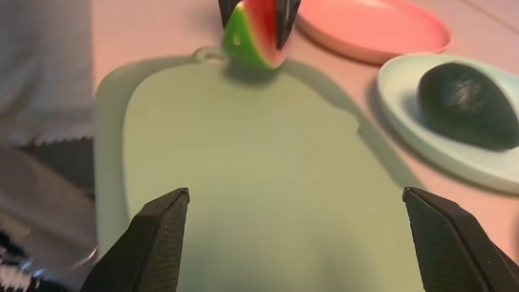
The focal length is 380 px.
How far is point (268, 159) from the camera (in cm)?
27.7
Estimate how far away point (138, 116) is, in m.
0.28
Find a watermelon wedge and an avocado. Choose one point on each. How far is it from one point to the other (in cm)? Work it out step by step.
Watermelon wedge: pixel (249, 33), depth ≈ 29.2 cm
Avocado: pixel (466, 107), depth ≈ 29.5 cm
Offset in the image plane ≈ 18.0 cm
Depth offset = 29.5 − 29.2 = 0.3 cm
Total distance = √(offset in the image plane² + depth offset²) = √(18.0² + 0.3²) = 18.0 cm
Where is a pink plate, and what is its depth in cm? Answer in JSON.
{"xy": [367, 25], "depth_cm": 46.8}
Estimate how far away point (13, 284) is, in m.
0.81
